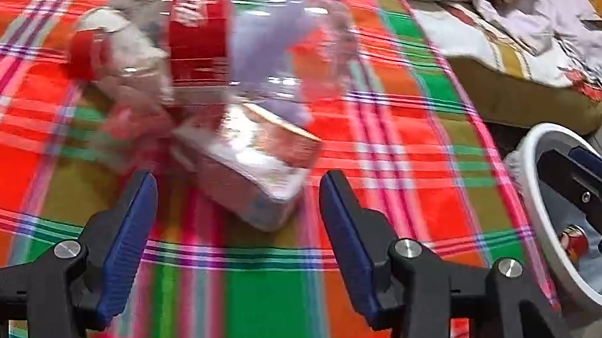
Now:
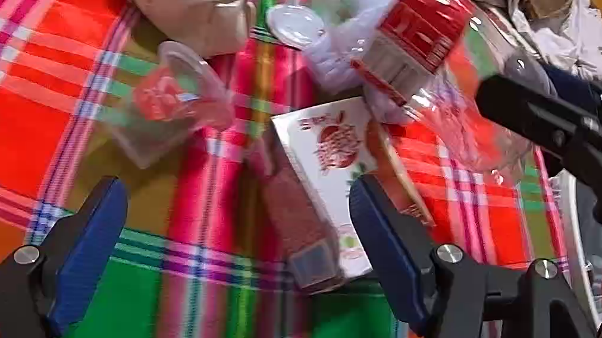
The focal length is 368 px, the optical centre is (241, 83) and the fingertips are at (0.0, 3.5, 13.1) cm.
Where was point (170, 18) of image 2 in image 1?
[108, 79]
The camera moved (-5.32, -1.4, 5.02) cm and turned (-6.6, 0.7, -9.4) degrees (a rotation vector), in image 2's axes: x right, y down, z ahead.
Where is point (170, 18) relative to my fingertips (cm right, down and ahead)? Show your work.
Match in image 1: (108, 79)
Lens distortion: too large to triangulate
Estimated depth: about 18.6 cm
Right of the camera: about -3.7 cm
Down from the camera: about -3.4 cm
From the fingertips = (right, down, depth) - fingertips = (-3.7, -3.4, 18.6) - (0.0, 3.5, 13.1) = (-3.7, -6.9, 5.5) cm
Between the fingers? no
